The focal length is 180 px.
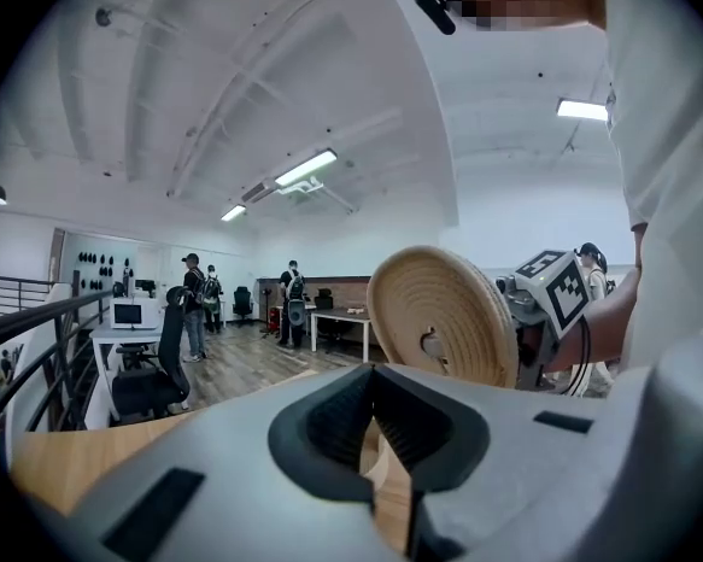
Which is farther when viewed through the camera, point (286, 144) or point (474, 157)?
point (286, 144)

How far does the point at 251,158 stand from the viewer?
271.9cm

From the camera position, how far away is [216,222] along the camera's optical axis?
183.05 inches

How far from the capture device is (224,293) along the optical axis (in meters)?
4.917

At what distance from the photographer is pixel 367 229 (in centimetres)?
347.8

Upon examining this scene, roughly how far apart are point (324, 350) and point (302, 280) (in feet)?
4.435

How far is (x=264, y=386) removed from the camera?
6.308ft

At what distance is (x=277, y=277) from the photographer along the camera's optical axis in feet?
16.054

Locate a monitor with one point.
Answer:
[130,315]

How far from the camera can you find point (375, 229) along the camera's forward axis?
338.3 centimetres

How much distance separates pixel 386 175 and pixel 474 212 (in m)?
1.650

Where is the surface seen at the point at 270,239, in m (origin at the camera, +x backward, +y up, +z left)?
(-5.148, 1.215, 2.398)

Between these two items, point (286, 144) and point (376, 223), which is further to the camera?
point (376, 223)

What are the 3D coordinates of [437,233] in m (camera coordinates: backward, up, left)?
(-2.780, 0.796, -1.417)

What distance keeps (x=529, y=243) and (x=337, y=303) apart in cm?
365.9

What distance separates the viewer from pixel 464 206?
2.464 meters

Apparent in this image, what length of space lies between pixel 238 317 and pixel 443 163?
621.1cm

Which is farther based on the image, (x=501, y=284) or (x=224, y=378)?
(x=224, y=378)
